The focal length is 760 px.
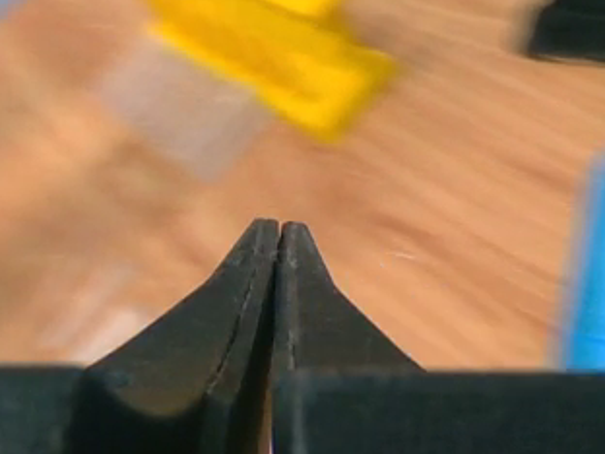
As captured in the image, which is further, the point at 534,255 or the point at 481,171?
the point at 481,171

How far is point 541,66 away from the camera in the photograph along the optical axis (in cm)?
48.9

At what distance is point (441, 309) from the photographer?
436 mm

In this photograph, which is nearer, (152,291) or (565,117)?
(565,117)

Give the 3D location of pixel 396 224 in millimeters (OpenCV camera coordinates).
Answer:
(59, -3, 477)

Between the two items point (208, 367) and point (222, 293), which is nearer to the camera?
point (208, 367)

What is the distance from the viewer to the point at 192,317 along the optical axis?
0.096 metres

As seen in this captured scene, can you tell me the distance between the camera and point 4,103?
28.80 inches

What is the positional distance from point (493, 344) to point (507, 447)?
1.298 feet

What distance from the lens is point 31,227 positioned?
620 millimetres

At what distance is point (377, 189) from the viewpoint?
1.628ft

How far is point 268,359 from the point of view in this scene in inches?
3.58

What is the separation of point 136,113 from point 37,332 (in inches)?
7.76

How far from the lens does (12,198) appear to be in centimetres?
65.0

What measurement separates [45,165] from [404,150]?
32.8cm

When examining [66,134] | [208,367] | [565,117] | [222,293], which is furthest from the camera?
[66,134]

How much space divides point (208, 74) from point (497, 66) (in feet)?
0.802

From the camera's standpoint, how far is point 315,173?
0.524 m

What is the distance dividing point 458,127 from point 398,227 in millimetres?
81

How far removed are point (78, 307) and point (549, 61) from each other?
37.1 centimetres

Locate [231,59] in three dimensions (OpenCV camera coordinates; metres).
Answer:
(-0.057, -0.136, 0.603)

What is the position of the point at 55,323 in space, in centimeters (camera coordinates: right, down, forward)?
(-17.8, 6.8, 55.6)

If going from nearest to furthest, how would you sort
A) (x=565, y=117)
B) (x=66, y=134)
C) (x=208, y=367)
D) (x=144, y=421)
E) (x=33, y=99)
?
1. (x=144, y=421)
2. (x=208, y=367)
3. (x=565, y=117)
4. (x=66, y=134)
5. (x=33, y=99)
